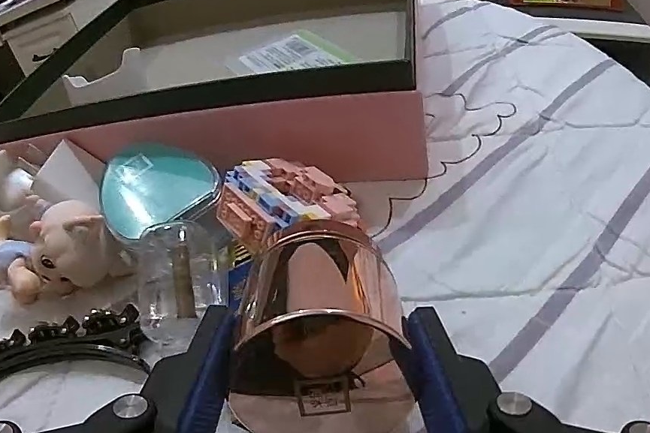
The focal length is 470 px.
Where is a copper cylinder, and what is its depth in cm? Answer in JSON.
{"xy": [316, 377], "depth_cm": 9.5}
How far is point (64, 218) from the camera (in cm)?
18.0
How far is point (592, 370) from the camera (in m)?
0.125
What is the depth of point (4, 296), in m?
0.206
